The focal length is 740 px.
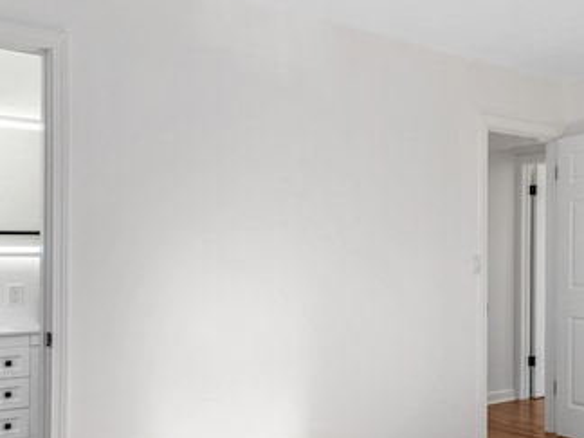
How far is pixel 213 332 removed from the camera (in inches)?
138

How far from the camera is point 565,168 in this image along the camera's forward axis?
4.99m

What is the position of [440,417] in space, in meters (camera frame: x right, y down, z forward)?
(0.90, 1.20, 4.34)

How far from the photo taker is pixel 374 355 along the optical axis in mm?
4071

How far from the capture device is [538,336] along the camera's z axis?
6366mm

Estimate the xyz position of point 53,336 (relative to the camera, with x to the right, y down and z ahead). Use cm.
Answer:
(-96, 48, 309)

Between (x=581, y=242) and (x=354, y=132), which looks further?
(x=581, y=242)

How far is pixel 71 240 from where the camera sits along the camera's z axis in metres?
3.13

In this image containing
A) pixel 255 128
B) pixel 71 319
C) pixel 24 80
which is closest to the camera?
pixel 71 319

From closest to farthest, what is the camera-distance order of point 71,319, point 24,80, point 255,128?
point 71,319 < point 255,128 < point 24,80

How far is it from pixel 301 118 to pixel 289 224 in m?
0.56

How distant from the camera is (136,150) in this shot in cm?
332

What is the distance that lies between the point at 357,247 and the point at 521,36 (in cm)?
153

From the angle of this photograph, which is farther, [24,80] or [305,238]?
[24,80]

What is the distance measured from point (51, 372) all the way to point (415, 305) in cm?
206

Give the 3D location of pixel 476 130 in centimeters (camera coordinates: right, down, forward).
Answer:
(117, -56, 460)

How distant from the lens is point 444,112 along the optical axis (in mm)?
4443

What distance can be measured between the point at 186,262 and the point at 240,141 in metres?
0.65

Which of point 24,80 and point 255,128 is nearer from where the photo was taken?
point 255,128

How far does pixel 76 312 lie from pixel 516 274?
428 centimetres

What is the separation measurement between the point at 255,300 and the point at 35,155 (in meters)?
1.94

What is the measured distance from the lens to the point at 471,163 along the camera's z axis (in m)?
4.55

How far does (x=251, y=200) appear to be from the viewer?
365cm
